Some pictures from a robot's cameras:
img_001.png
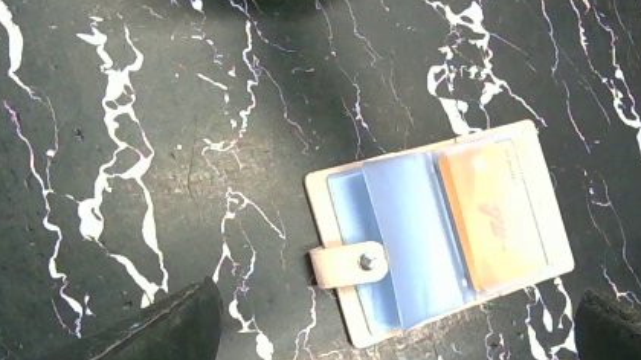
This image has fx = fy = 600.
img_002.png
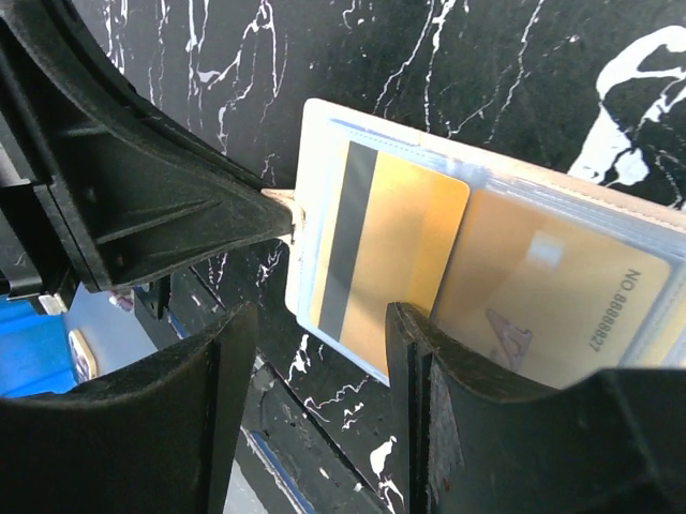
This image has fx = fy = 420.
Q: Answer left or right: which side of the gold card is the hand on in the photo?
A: left
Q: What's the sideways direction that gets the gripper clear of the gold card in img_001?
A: left
